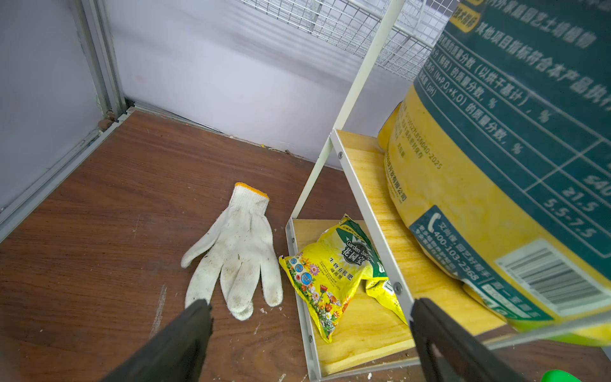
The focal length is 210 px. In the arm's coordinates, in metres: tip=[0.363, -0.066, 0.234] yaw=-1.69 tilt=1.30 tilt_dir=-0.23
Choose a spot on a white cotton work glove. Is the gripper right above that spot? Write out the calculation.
White cotton work glove: pixel (238, 251)
Going straight down, the gripper lands at: (236, 381)
Error right in the picture: about -0.032 m
Error up in the picture: about 0.130 m
Picture right, in the arm's axes = (cos(yaw), sin(yaw)) = (cos(-1.69), sin(-1.69)) = (-0.119, -0.993)
Picture up, in the arm's axes = (-sin(yaw), cos(yaw)) = (0.993, -0.119)
Move = error right * picture right + error up * picture up = -0.032 * (-0.119, -0.993) + 0.130 * (0.993, -0.119) = (0.133, 0.016) m
New position = tip + move = (0.363, -0.066) + (0.133, 0.016) = (0.496, -0.050) m
Length of the move = sqrt(0.133^2 + 0.016^2) = 0.134 m
Lined up (within 0.02 m)? 0.134 >= 0.02, so no
